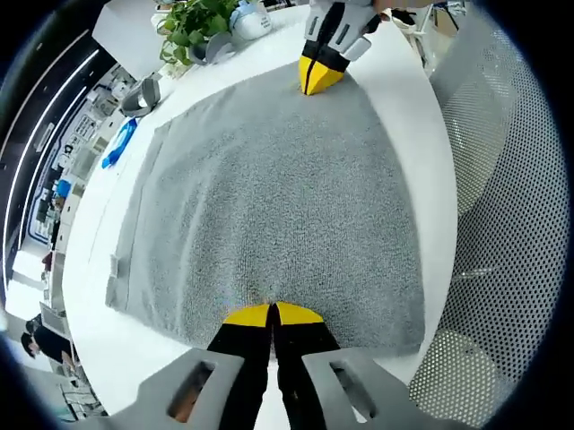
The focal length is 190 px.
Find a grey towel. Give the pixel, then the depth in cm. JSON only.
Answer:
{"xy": [269, 188], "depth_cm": 15.0}

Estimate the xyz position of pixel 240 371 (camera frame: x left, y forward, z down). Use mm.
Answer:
(14, 49, 53)

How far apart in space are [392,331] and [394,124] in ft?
0.568

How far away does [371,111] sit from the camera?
153mm

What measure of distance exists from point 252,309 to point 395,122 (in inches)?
7.82

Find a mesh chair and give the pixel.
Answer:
(511,179)

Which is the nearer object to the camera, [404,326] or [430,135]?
[404,326]

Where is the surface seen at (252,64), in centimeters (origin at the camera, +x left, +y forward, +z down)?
(5.7, 28.8, -31.2)

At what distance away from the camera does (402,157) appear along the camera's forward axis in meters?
0.129

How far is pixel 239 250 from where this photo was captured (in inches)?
5.44

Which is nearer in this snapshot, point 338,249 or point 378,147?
point 338,249

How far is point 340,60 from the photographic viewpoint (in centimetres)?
13.0

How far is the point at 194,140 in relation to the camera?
0.223 metres

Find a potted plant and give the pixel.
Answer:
(193,27)

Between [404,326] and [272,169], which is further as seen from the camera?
[272,169]

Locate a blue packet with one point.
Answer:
(119, 143)

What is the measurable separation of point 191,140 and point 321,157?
18.5 cm

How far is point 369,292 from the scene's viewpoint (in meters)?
0.100

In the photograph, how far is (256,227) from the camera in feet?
0.462

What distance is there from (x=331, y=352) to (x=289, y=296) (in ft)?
0.191

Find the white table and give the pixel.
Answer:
(90, 260)

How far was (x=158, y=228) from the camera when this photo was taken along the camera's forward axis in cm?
18.3
